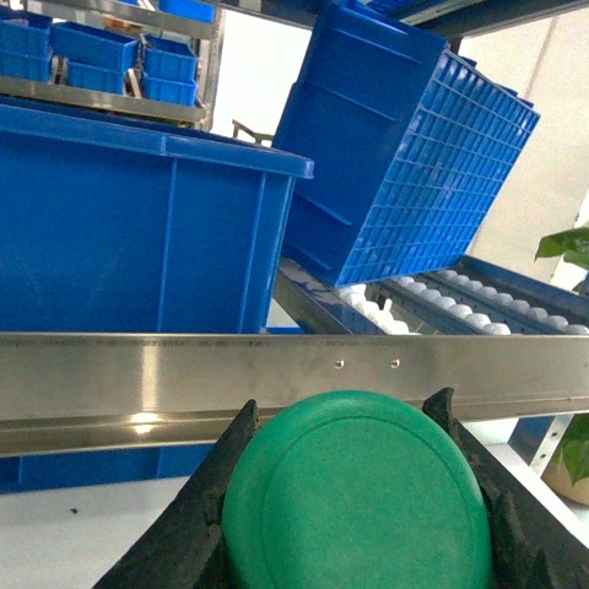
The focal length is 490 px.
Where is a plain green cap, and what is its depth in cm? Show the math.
Pixel: (352, 493)
Edge pixels: (228, 490), (479, 490)
Span in pixels = 479 - 228 = 251 px
Real span ~ 3.5 cm
Distance from the camera = focal length * real span / span in pixels = 490 * 3.5 / 251 = 6.8 cm
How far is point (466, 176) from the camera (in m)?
0.811
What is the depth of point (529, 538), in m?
0.063
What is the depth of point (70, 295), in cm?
35.6
